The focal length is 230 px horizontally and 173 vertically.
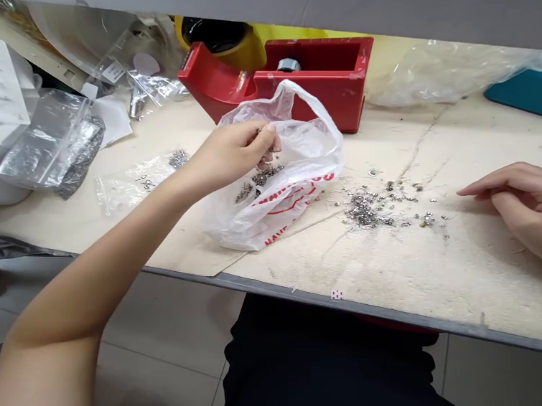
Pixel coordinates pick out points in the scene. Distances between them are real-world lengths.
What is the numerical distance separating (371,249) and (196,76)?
0.321 meters

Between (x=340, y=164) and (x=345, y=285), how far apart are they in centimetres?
17.5

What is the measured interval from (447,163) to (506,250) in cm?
14.1

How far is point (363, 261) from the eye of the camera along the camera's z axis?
0.797ft

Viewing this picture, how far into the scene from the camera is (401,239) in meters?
0.240

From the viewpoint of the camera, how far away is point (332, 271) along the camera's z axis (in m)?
0.248

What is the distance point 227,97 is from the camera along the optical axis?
0.291 m

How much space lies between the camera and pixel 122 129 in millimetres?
385

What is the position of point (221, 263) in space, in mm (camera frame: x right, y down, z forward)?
(-60, 101, 283)

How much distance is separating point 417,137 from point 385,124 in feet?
0.152

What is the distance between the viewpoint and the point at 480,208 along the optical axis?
8.99 inches

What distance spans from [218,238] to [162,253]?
0.110m

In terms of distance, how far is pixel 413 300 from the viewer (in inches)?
8.55

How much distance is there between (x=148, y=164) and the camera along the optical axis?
1.179 feet

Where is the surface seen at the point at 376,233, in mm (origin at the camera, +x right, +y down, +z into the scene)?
(122, 48, 249)

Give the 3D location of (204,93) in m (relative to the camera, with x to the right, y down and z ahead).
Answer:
(-0.075, -0.166, 0.278)

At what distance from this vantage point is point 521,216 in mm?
166
